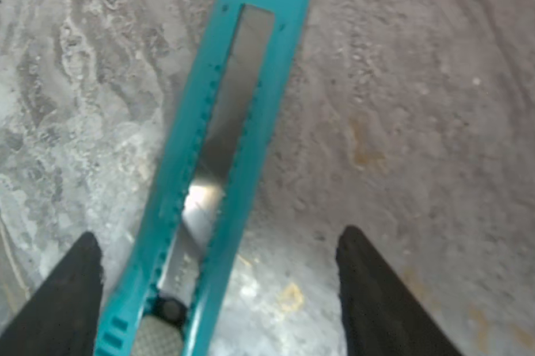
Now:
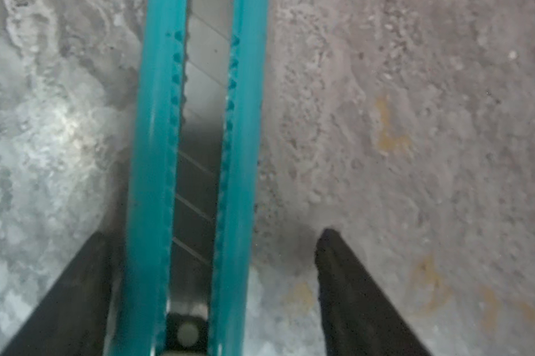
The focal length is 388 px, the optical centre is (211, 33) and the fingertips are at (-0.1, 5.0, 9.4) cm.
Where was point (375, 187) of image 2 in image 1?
[354, 198]
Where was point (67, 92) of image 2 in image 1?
[102, 110]
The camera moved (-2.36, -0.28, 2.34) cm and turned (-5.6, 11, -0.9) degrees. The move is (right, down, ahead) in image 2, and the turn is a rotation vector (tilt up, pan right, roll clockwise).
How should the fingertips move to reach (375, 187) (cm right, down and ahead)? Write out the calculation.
Match in image 1: (354, 198)
Lens distortion: small
With the camera's turn undone = (354, 198) rotated by (5.6, -11, 0.9) degrees = (269, 150)
Disparity in x = 269 - 375 = -106 px
Pixels from centre = 269 - 211 = 58 px
Depth = (focal length * move right - pixels from centre * move ahead) / disparity = (388 * (-2.36) - 58 * 2.34) / (-106) = (-915.68 - 135.72) / (-106) = -1051.4 / (-106) = 9.9 cm
Right of the camera ≈ 4.2 cm
Down from the camera ≈ 3.7 cm
Offset = (right, down, depth) - fingertips = (4.2, 3.7, 9.9) - (-0.1, 5.0, 9.4) = (4.3, -1.3, 0.5) cm
Would closing now pinch that exact spot? maybe
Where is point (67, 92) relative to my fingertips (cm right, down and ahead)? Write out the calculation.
Match in image 1: (102, 110)
Lens distortion: small
With the camera's turn undone = (102, 110) rotated by (5.6, -11, 0.9) degrees = (17, 73)
Disparity in x = 17 - 67 = -50 px
Pixels from centre = 17 - 211 = -194 px
Depth = (focal length * move right - pixels from centre * move ahead) / disparity = (388 * (-2.36) - (-194) * 2.34) / (-50) = (-915.68 - (-453.96)) / (-50) = -461.72 / (-50) = 9.2 cm
Right of the camera = (x - centre x) * depth / focal length = (67 - 211) * 9.2 / 388 = -3.4 cm
Down from the camera = (y - centre y) * depth / focal length = (92 - 33) * 9.2 / 388 = 1.4 cm
Offset = (right, down, depth) - fingertips = (-3.4, 1.4, 9.2) - (-0.1, 5.0, 9.4) = (-3.3, -3.6, -0.2) cm
Would closing now pinch that exact spot? no
